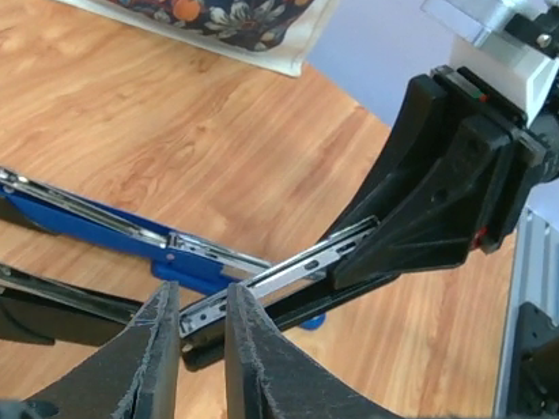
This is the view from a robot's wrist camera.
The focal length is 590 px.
Given 0.76 m, is point (x=151, y=222) nearer the camera than that? Write 1 for yes and 0 for no. 1
Looking at this photo, what's the depth of point (x=280, y=342)? Use m. 0.104 m
How far away does point (x=116, y=263) sit from the point where this was shot? Use m. 0.421 m
Who's farther from the camera here, point (x=64, y=125) or point (x=540, y=335)? point (x=540, y=335)
